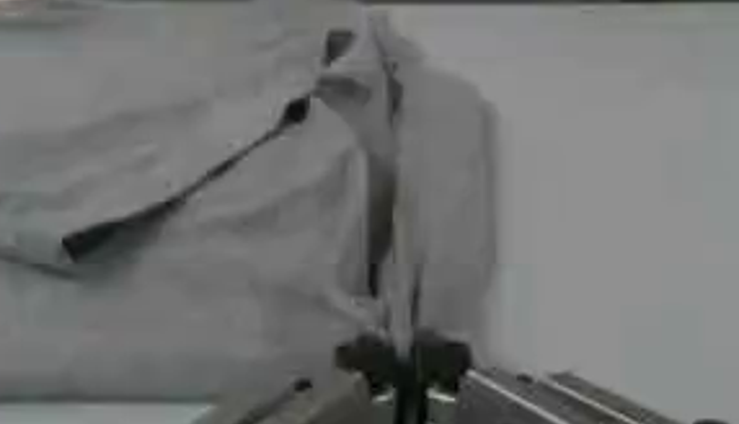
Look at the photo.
In this photo, of the surface at (140, 81) and the surface at (151, 221), the one closer to the camera is the surface at (151, 221).
In this photo, of the surface at (339, 244) and the surface at (151, 47), the one closer to the camera is the surface at (339, 244).
Judging by eye, the surface at (688, 223) is 11.5 inches from the camera.
The surface at (298, 151) sits 12.1 inches from the camera.
Going straight from the surface at (339, 244) to the surface at (151, 47) covers 9.1 inches.
